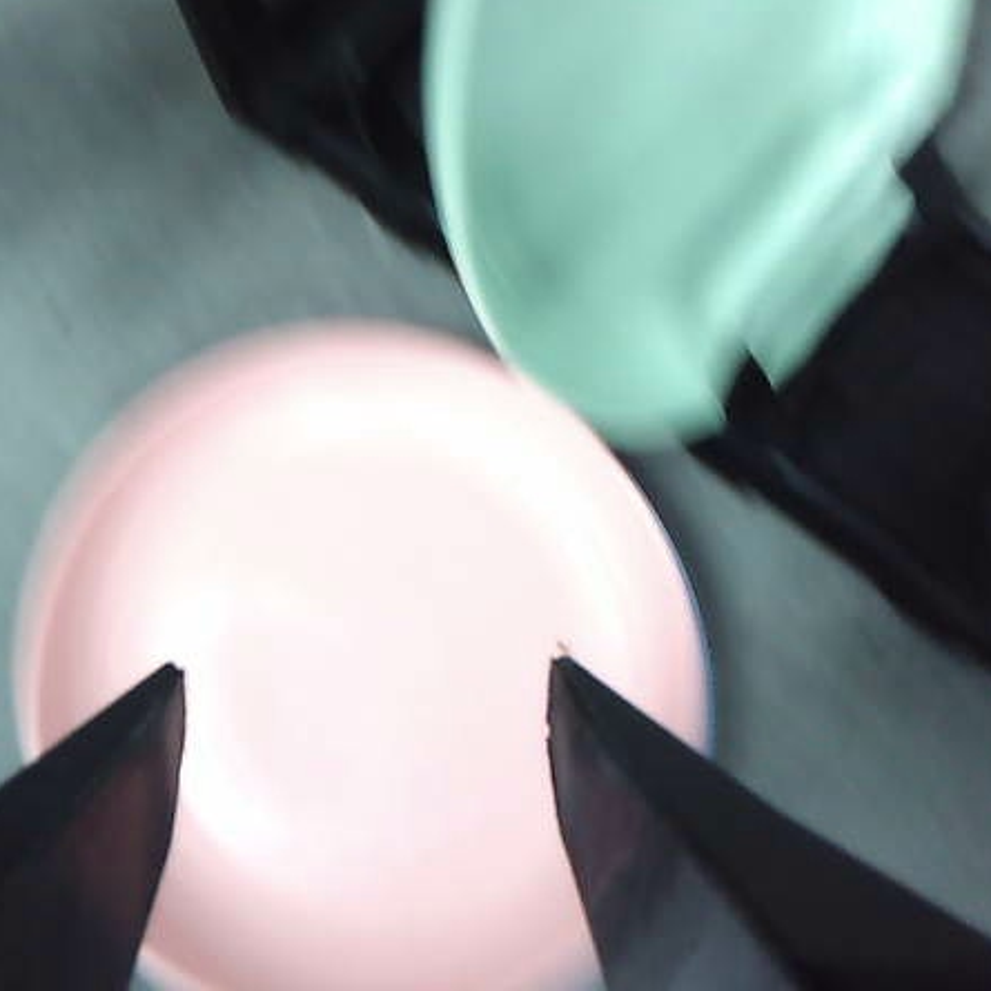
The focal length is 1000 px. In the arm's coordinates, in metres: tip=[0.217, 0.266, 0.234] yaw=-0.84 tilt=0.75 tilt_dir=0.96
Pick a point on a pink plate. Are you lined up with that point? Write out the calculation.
Pink plate: at (366, 635)
Where the gripper would land if lowered straight down: (492, 777)
Error right in the picture ≈ -0.039 m
Error up in the picture ≈ 0.043 m
Picture right, in the arm's axes = (cos(yaw), sin(yaw)) = (cos(-0.84), sin(-0.84)) = (0.667, -0.745)
Picture up, in the arm's axes = (-sin(yaw), cos(yaw)) = (0.745, 0.667)
Move = error right × picture right + error up × picture up = -0.039 × (0.667, -0.745) + 0.043 × (0.745, 0.667) = (0.006, 0.058) m
Goal = tip + move = (0.217, 0.266) + (0.006, 0.058) = (0.223, 0.324) m
Distance to move = √(0.006² + 0.058²) = 0.058 m
Lined up (within 0.02 m)? 0.058 ≥ 0.02, so no
